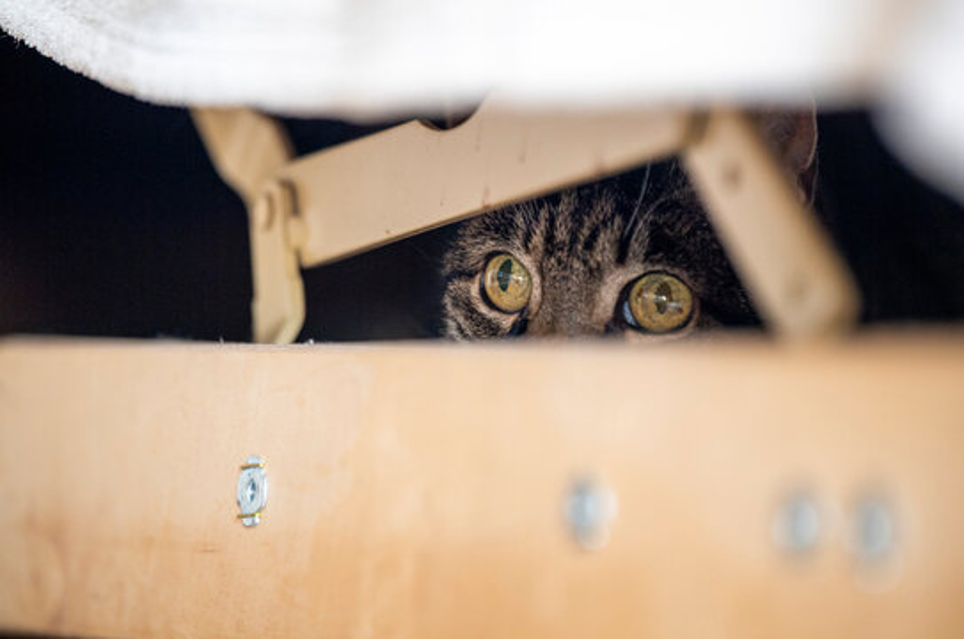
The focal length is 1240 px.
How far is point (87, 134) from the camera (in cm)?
35.3
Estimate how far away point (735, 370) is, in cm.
20.0
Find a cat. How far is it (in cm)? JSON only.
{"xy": [609, 258], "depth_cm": 37.0}
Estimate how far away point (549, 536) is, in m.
0.214
